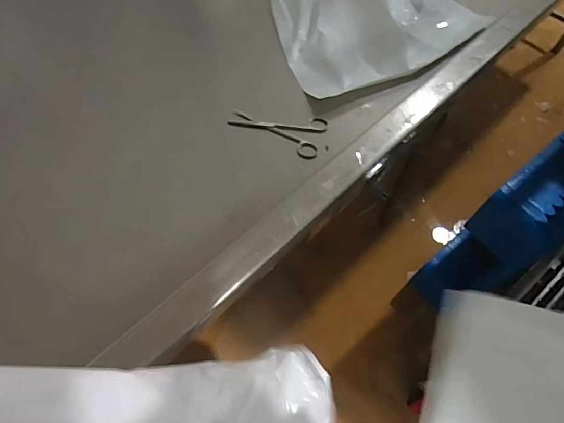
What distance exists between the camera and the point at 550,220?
82.4cm

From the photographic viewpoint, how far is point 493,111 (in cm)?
182.6

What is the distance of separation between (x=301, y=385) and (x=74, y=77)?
1186 millimetres

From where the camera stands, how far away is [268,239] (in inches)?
16.91

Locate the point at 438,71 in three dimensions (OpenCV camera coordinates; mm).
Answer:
(224, -201, 580)

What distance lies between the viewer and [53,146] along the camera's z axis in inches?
48.21

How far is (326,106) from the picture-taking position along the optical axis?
22.59 inches

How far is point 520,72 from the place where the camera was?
6.723 feet

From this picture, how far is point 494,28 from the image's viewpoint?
0.617 meters

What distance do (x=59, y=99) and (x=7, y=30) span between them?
212 millimetres

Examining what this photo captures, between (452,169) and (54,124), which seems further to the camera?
(452,169)

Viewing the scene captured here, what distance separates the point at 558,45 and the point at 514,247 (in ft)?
5.476

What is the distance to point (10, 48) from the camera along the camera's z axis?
1138 millimetres

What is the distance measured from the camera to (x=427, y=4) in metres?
0.691

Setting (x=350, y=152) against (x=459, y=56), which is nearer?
(x=350, y=152)

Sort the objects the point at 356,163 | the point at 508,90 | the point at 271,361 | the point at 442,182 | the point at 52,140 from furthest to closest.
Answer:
the point at 508,90
the point at 442,182
the point at 52,140
the point at 356,163
the point at 271,361

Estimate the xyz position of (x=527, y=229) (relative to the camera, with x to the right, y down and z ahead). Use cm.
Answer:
(50.6, 3.8, 83.4)

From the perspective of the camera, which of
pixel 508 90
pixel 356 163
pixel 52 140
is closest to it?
pixel 356 163

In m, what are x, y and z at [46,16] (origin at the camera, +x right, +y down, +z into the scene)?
(-0.673, -0.556, 1.159)

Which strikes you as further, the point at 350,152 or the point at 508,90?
the point at 508,90

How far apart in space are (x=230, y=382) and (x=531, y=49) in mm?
2294

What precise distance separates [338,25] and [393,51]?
0.093 metres

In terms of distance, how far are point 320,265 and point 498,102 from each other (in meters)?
1.155
